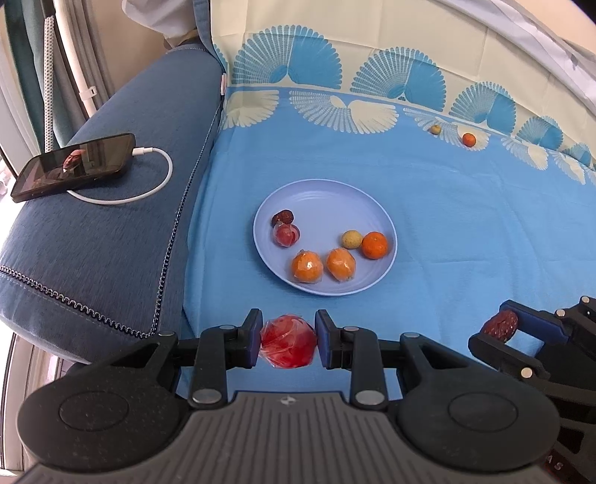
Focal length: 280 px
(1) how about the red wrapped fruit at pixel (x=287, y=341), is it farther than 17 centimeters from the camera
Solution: No.
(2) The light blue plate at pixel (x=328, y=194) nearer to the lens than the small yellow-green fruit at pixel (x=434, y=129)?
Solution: Yes.
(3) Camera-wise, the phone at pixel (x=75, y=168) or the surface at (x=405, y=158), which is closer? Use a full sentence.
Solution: Checking the phone at pixel (x=75, y=168) against the surface at (x=405, y=158), the one with less depth is the phone at pixel (x=75, y=168).
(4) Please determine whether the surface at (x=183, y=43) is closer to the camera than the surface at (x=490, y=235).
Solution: No.
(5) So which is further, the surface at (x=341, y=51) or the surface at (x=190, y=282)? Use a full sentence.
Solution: In terms of distance to the camera, between the surface at (x=341, y=51) and the surface at (x=190, y=282) the larger belongs to the surface at (x=341, y=51).
